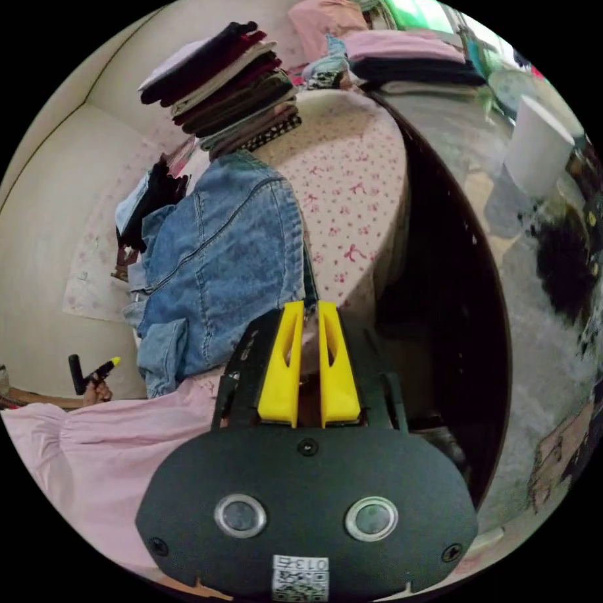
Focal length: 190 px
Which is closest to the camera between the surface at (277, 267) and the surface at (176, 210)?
Of the surface at (277, 267) and the surface at (176, 210), the lower depth value goes to the surface at (277, 267).

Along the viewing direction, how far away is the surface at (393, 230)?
From where the picture was taken, the surface at (393, 230) is about 25.3 cm away.

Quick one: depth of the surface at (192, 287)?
The scene depth at the surface at (192, 287) is 41.6 cm.

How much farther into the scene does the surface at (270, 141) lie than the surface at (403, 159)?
From the viewpoint, the surface at (270, 141) is farther than the surface at (403, 159) by approximately 19.8 cm.

